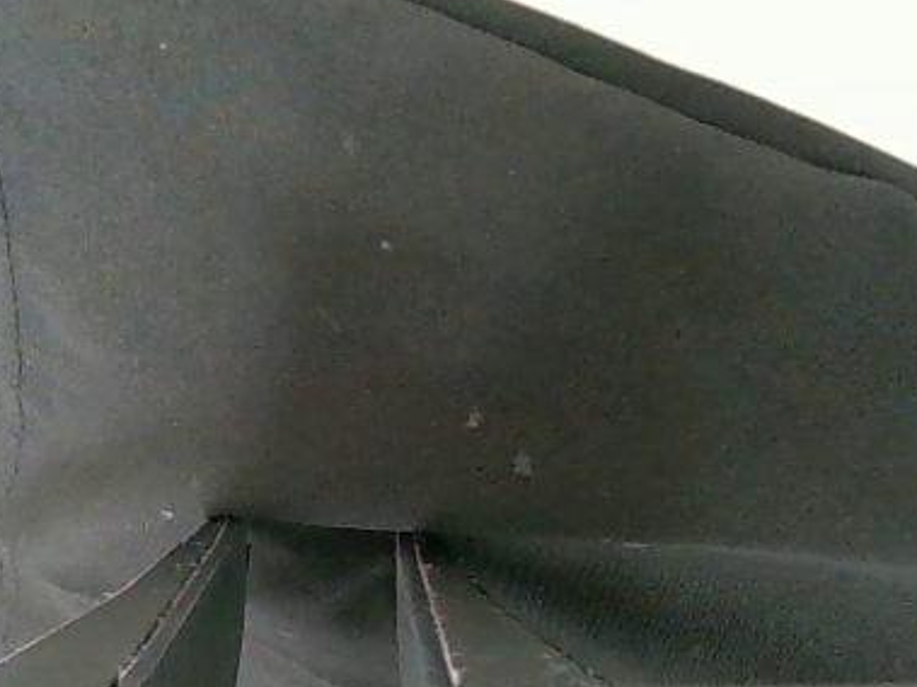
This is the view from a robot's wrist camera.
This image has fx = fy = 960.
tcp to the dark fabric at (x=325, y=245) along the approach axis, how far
About 0.8 inches.
